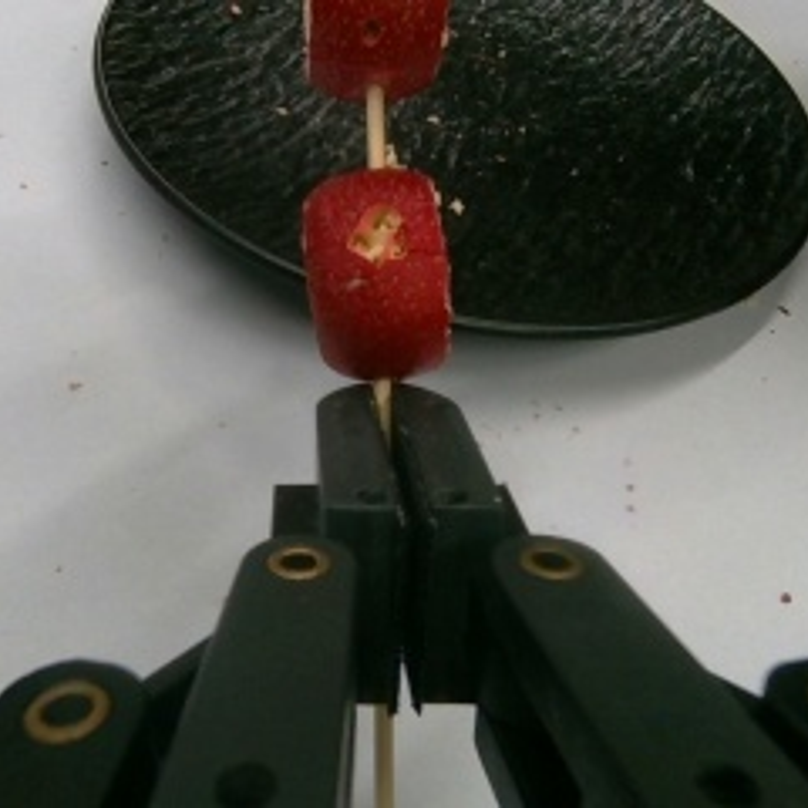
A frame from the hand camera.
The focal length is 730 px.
The red slice at column 372, row 240: how wide? In mm, please. Reply in plain English.
About 17 millimeters, judging by the image.

What's the depth of the red slice at column 372, row 240 in this frame? In mm, please. Reply in plain English.
I'd say 86 millimeters.

What is the longest dimension of the red slice at column 372, row 240? In mm, please. Reply in plain English.
Approximately 26 millimeters.

Please estimate how far the red slice at column 372, row 240 lies from the round black textured plate at column 607, row 129. In mm, please. Reply in plain English.
About 173 millimeters, straight-line.

